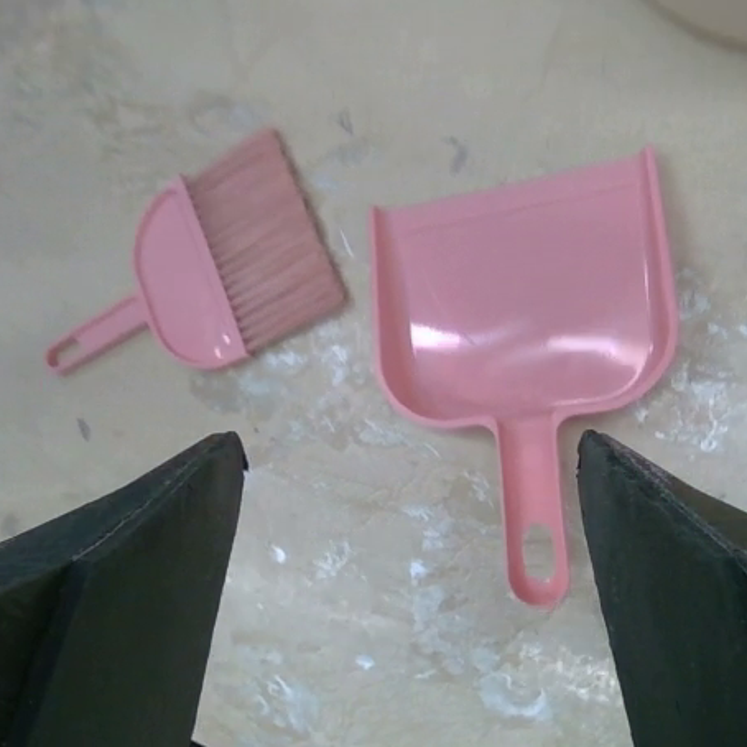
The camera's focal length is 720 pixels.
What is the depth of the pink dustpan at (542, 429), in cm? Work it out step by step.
True size ≈ 19.6 cm
Edge pixels: (503, 187), (568, 584)
Size in pixels = √((568 − 503)² + (584 − 187)²) = 402 px
Distance = focal length × true size ÷ size in pixels = 720 × 19.6 ÷ 402 = 35.1 cm
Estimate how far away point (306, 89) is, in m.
0.411
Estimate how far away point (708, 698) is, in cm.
8.1
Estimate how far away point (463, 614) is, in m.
0.342
